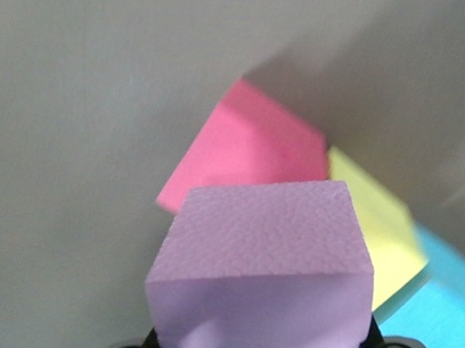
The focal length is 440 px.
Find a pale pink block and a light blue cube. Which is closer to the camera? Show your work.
Pale pink block: at (259, 280), depth ≈ 11.2 cm
Light blue cube: at (447, 308), depth ≈ 22.0 cm
Comparison: 11.2 < 22.0
Closer to the camera: pale pink block
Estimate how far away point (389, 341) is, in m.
0.12
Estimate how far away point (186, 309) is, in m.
0.11
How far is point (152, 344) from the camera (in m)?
0.12
